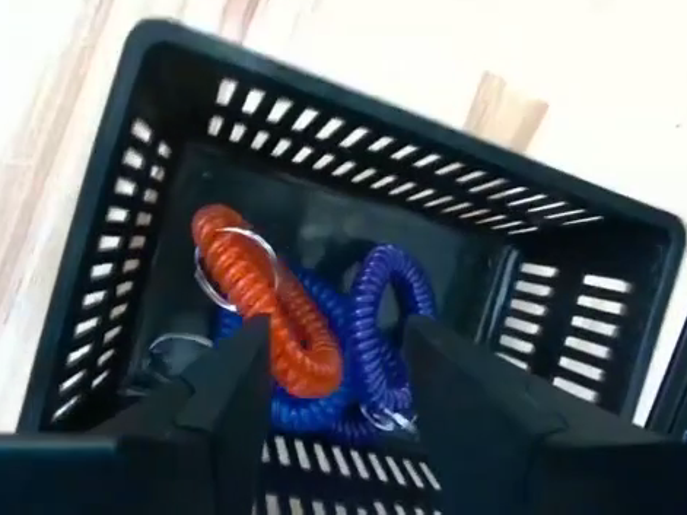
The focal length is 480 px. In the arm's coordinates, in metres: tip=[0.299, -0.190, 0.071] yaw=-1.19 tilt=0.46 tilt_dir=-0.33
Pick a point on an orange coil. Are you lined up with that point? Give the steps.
Orange coil: pixel (307, 368)
Going straight down, the gripper lands at: (305, 326)
Gap right in the picture ≈ -0.002 m
Gap up in the picture ≈ -0.009 m
Picture right, in the arm's axes = (cos(yaw), sin(yaw)) = (cos(-1.19), sin(-1.19)) = (0.372, -0.928)
Picture up, in the arm's axes = (-sin(yaw), cos(yaw)) = (0.928, 0.372)
Move = gap right · picture right + gap up · picture up = -0.002 · (0.372, -0.928) + (-0.009) · (0.928, 0.372) = (-0.009, -0.001) m
Goal = tip + move = (0.299, -0.190) + (-0.009, -0.001) = (0.290, -0.191) m
Distance to move = √((-0.009)² + (-0.001)²) = 0.009 m
Lined up (within 0.02 m)? 0.009 < 0.02, so yes
